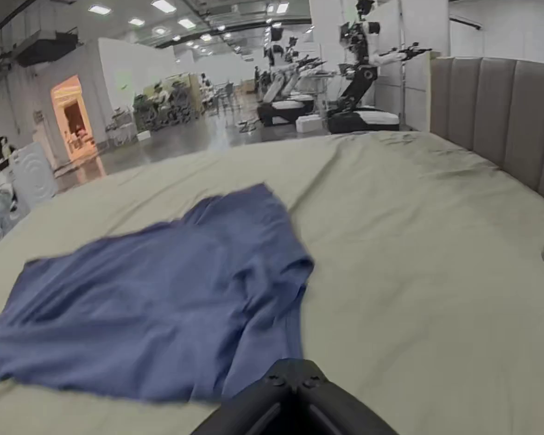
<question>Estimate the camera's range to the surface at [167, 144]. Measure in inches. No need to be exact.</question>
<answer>173 inches from the camera.</answer>
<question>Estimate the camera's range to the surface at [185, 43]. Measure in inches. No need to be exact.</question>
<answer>256 inches from the camera.</answer>
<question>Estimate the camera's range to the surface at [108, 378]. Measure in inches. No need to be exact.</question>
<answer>9 inches from the camera.</answer>
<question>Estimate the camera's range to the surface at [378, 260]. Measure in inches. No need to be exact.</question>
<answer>14 inches from the camera.</answer>
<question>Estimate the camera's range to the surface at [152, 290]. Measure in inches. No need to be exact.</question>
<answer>14 inches from the camera.</answer>
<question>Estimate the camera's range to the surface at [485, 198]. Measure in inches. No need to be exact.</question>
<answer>18 inches from the camera.</answer>
